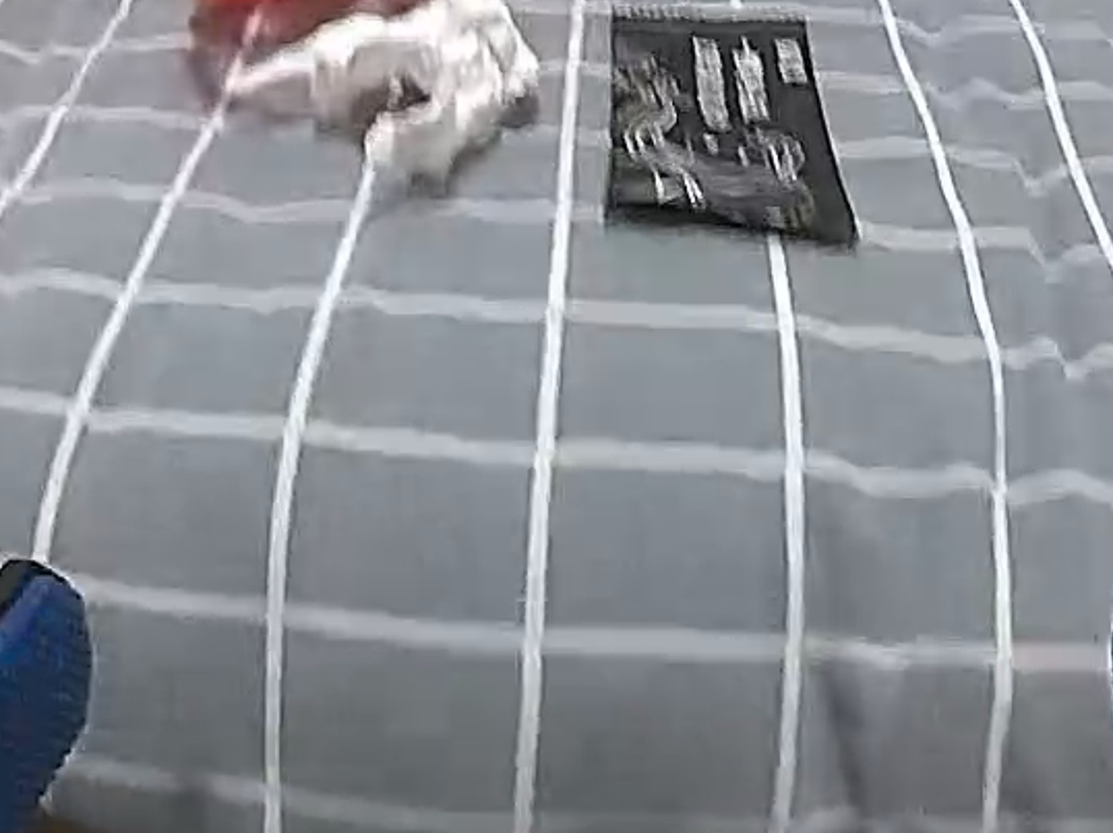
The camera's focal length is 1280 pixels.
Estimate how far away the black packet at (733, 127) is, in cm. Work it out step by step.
Real span ≈ 5.8 cm
Edge pixels: (611, 124), (828, 130)
Span in the image = √((828 − 611)² + (130 − 124)²) = 217 px
Distance = focal length × real span / span in the image = 1280 × 5.8 / 217 = 34.2 cm
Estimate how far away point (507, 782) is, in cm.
21.8
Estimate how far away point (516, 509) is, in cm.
23.5
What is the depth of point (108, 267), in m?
0.280
